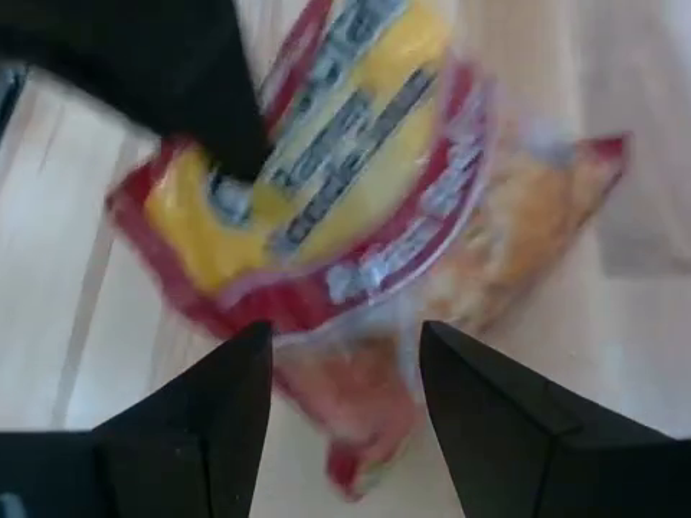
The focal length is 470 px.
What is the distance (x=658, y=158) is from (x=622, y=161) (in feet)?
0.033

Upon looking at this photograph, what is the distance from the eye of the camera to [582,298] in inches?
6.09

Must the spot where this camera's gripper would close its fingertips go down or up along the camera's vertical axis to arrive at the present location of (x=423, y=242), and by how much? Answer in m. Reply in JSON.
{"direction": "up", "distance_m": 0.023}

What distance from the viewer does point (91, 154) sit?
0.906ft

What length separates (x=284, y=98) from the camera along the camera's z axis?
0.114m

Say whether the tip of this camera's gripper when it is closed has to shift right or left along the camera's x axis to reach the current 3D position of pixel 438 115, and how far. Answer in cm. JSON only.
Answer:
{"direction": "right", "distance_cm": 2.1}

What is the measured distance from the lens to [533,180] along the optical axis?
0.394 ft

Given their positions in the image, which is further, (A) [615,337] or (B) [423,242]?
(A) [615,337]

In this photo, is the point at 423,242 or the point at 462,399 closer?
the point at 462,399

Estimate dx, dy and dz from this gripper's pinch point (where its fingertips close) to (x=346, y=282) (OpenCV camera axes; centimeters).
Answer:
(-0.1, -1.3, 0.0)

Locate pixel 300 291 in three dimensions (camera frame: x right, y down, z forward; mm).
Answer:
(-11, 8, 110)

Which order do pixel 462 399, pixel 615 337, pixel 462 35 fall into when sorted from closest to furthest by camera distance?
pixel 462 399 < pixel 615 337 < pixel 462 35

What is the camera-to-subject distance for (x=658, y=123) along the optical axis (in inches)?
6.64

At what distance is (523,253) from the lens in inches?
4.73

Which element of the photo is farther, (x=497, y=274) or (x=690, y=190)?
(x=690, y=190)

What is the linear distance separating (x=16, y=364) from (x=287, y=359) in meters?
0.201

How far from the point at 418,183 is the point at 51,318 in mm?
216

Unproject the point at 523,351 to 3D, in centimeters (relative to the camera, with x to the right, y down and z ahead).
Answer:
(5.7, 3.0, 15.4)

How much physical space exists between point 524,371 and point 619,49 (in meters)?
0.159

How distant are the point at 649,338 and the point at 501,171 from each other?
0.074 meters

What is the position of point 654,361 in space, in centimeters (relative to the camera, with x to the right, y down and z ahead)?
(8.9, 3.0, 14.2)

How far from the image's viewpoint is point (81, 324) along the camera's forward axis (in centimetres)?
22.4

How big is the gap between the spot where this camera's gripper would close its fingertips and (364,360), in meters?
0.006

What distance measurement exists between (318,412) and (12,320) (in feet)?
0.730

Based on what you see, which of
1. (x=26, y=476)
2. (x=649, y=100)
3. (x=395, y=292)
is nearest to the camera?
(x=26, y=476)

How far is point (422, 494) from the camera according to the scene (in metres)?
0.147

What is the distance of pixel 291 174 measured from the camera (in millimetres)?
112
